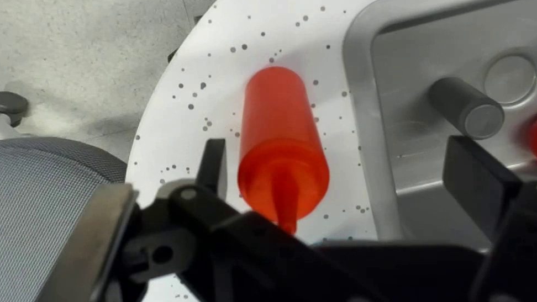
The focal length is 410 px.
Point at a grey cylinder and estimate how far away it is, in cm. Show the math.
Pixel: (464, 105)
Opposite edges: (453, 125), (477, 89)
Size in the image = sqrt((477 - 453)^2 + (125 - 89)^2) = 43 px
Real size: about 2.8 cm
Distance from the camera = focal length * real size / size in the image = 410 * 2.8 / 43 = 26.7 cm
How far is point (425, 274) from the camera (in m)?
0.081
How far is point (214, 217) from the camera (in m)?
0.098
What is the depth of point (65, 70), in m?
0.777
